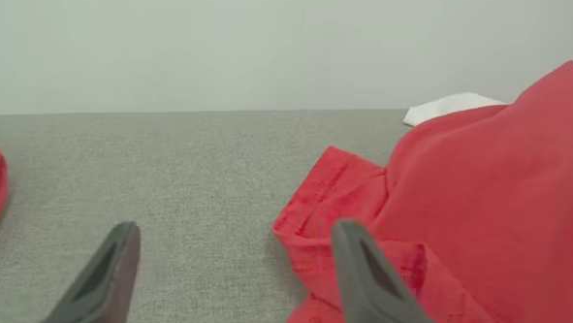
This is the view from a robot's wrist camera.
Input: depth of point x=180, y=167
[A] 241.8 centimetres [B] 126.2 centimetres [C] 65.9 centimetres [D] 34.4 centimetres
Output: [D]
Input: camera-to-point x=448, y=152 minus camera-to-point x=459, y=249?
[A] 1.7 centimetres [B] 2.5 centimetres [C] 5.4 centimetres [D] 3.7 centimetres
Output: [C]
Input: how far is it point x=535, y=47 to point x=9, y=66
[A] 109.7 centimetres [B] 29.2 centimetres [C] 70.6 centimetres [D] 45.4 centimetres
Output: [C]
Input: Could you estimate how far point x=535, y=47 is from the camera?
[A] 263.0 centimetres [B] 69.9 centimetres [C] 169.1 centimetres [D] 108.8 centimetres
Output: [B]
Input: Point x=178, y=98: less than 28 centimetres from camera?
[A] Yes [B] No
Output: [B]
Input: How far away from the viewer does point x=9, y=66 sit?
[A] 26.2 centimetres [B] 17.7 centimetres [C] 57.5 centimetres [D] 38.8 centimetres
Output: [C]
